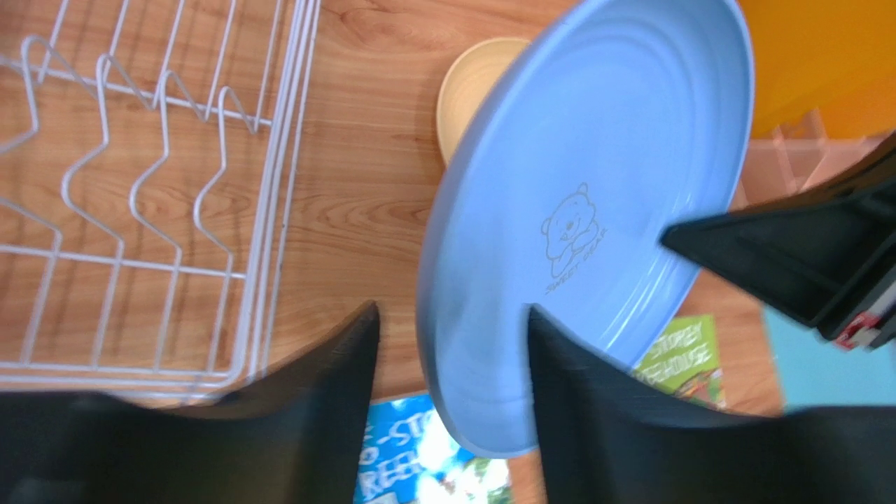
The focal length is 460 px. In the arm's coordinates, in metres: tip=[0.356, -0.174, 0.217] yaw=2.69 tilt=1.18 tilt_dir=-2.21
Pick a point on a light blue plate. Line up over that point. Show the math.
Light blue plate: pixel (598, 156)
Going straight down, the gripper lands at: (451, 314)
Gap right in the picture ≈ 0.062 m
Gap up in the picture ≈ 0.068 m
Picture right, in the arm's axes = (cos(yaw), sin(yaw)) = (cos(2.69), sin(2.69)) = (-0.900, 0.436)
Picture up, in the arm's axes = (-sin(yaw), cos(yaw)) = (-0.436, -0.900)
Move = gap right × picture right + gap up × picture up = 0.062 × (-0.900, 0.436) + 0.068 × (-0.436, -0.900) = (-0.085, -0.034) m
Target = tip + move = (0.356, -0.174) + (-0.085, -0.034) = (0.271, -0.208) m
Distance to move = √((-0.085)² + (-0.034)²) = 0.092 m
Lined up before the move (within 0.02 m)? 0.092 ≥ 0.02, so no
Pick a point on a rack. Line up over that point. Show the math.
Rack: pixel (144, 225)
Going straight down, the gripper lands at: (451, 314)
Gap right in the picture ≈ -0.134 m
Gap up in the picture ≈ 0.075 m
Picture right, in the arm's axes = (cos(yaw), sin(yaw)) = (cos(2.69), sin(2.69)) = (-0.900, 0.436)
Picture up, in the arm's axes = (-sin(yaw), cos(yaw)) = (-0.436, -0.900)
Move = gap right × picture right + gap up × picture up = -0.134 × (-0.900, 0.436) + 0.075 × (-0.436, -0.900) = (0.088, -0.126) m
Target = tip + move = (0.356, -0.174) + (0.088, -0.126) = (0.444, -0.300) m
Distance to move = √(0.088² + (-0.126)²) = 0.154 m
Lined up before the move (within 0.02 m)? 0.154 ≥ 0.02, so no
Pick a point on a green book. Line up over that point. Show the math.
Green book: pixel (680, 368)
Going straight down, the gripper lands at: (451, 314)
Gap right in the picture ≈ 0.310 m
Gap up in the picture ≈ -0.011 m
Picture right, in the arm's axes = (cos(yaw), sin(yaw)) = (cos(2.69), sin(2.69)) = (-0.900, 0.436)
Picture up, in the arm's axes = (-sin(yaw), cos(yaw)) = (-0.436, -0.900)
Move = gap right × picture right + gap up × picture up = 0.310 × (-0.900, 0.436) + (-0.011) × (-0.436, -0.900) = (-0.274, 0.145) m
Target = tip + move = (0.356, -0.174) + (-0.274, 0.145) = (0.082, -0.029) m
Distance to move = √((-0.274)² + 0.145²) = 0.310 m
Lined up before the move (within 0.02 m)? 0.310 ≥ 0.02, so no
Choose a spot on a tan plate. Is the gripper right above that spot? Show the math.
Tan plate: pixel (484, 61)
Going straight down, the gripper lands at: (451, 314)
Gap right in the picture ≈ 0.112 m
Gap up in the picture ≈ 0.270 m
Picture right, in the arm's axes = (cos(yaw), sin(yaw)) = (cos(2.69), sin(2.69)) = (-0.900, 0.436)
Picture up, in the arm's axes = (-sin(yaw), cos(yaw)) = (-0.436, -0.900)
Move = gap right × picture right + gap up × picture up = 0.112 × (-0.900, 0.436) + 0.270 × (-0.436, -0.900) = (-0.219, -0.194) m
Target = tip + move = (0.356, -0.174) + (-0.219, -0.194) = (0.137, -0.368) m
Distance to move = √((-0.219)² + (-0.194)²) = 0.293 m
Lined up (within 0.02 m)? 0.293 ≥ 0.02, so no
